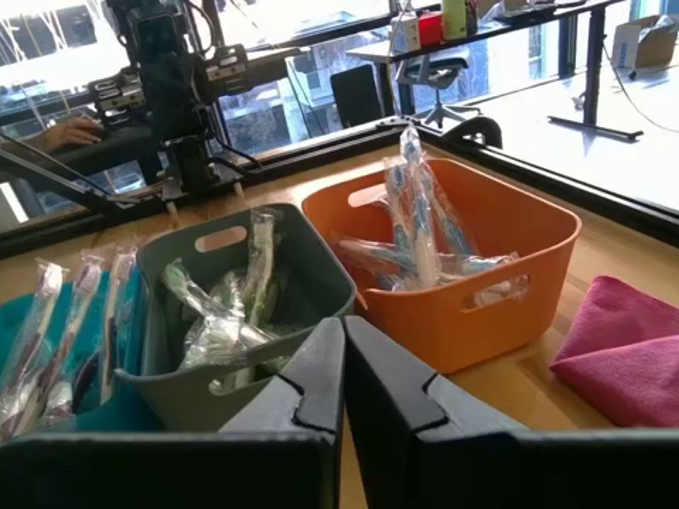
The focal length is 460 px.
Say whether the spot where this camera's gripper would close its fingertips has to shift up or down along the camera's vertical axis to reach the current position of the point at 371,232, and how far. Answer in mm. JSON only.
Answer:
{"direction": "up", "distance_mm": 39}

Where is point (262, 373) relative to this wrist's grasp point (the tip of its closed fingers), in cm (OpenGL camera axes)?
(-4.5, -4.7, -13.7)

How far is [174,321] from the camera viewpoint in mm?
371

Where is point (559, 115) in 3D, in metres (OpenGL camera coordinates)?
(1.641, 1.047, -3.527)

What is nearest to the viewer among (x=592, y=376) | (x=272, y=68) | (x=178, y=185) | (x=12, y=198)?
(x=592, y=376)

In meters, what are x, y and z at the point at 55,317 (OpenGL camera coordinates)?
(-0.234, -0.052, -0.355)

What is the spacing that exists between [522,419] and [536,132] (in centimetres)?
354.1

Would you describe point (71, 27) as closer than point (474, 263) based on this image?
No

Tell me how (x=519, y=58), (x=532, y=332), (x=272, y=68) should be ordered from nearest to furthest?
(x=532, y=332)
(x=272, y=68)
(x=519, y=58)

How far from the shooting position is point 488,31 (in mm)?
2432

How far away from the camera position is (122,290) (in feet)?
1.194

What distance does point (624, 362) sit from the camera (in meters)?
0.264

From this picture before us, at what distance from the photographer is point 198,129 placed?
66.7 centimetres

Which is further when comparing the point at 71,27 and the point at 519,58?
the point at 519,58

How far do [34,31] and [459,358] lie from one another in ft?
12.099

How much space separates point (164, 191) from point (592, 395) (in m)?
0.637

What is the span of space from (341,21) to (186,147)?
127.58 inches

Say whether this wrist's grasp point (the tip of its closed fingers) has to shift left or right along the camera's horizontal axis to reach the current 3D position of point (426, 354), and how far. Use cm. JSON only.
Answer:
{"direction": "right", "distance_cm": 5.0}

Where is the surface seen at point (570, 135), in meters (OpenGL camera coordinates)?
(1.583, 0.824, -3.241)

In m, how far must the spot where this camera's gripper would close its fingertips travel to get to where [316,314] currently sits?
0.257

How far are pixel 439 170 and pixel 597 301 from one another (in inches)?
6.71

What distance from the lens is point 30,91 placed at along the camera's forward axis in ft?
9.813

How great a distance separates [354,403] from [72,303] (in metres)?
0.351

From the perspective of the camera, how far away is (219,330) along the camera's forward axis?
0.240 m

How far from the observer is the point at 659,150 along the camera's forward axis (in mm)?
2720

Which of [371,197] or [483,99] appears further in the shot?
[483,99]

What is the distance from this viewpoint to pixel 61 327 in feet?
1.159
